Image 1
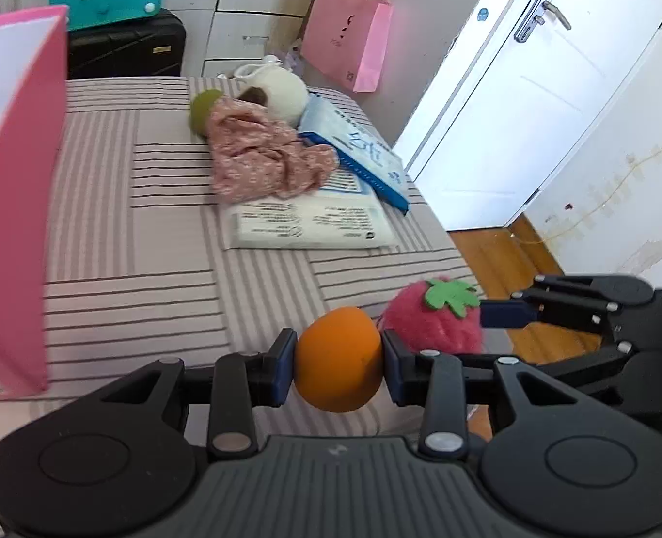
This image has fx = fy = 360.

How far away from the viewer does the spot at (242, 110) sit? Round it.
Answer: 23 centimeters
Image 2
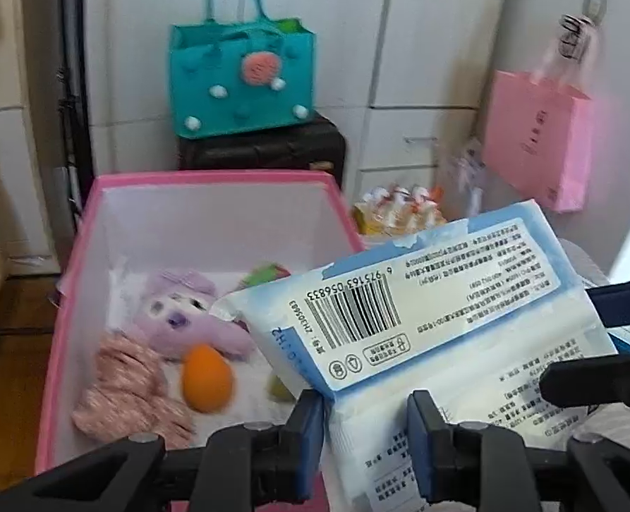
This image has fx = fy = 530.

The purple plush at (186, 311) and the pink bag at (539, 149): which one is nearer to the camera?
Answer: the purple plush
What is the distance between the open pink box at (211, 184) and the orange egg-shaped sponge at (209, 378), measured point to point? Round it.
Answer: 17 centimeters
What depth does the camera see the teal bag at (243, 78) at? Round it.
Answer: 97 centimeters
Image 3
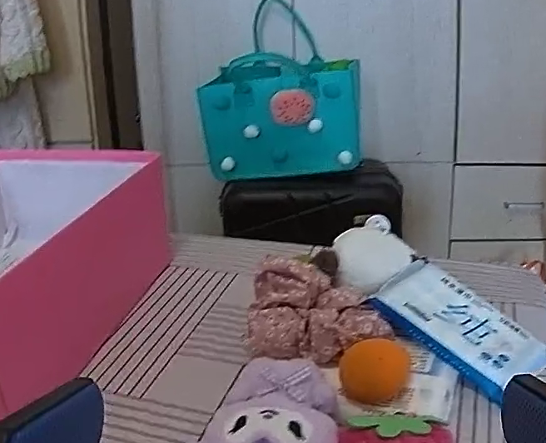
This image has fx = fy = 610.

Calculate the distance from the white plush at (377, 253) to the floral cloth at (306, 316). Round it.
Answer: 9 centimeters
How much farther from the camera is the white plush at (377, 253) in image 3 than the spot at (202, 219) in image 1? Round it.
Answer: 22 centimeters
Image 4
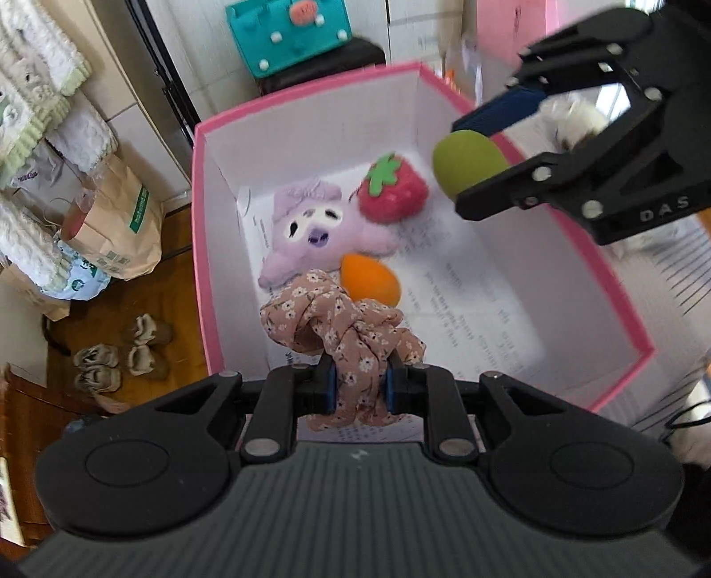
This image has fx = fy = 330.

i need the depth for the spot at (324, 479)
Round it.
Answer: 5 centimeters
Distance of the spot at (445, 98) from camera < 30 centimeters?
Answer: yes
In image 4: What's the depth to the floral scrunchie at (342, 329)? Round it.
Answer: 13 centimeters
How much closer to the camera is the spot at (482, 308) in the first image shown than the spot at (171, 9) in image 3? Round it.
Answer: 107 centimeters
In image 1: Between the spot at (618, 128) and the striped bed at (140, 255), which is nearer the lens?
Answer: the striped bed at (140, 255)
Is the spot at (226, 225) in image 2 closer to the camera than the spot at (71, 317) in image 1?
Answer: no
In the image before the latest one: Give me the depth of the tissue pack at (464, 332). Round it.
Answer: 42 centimeters
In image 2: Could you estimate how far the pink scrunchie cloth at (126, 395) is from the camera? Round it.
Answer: 30 centimeters
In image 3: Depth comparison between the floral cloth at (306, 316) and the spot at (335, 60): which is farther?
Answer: the spot at (335, 60)
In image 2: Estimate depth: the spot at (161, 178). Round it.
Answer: 43 centimeters
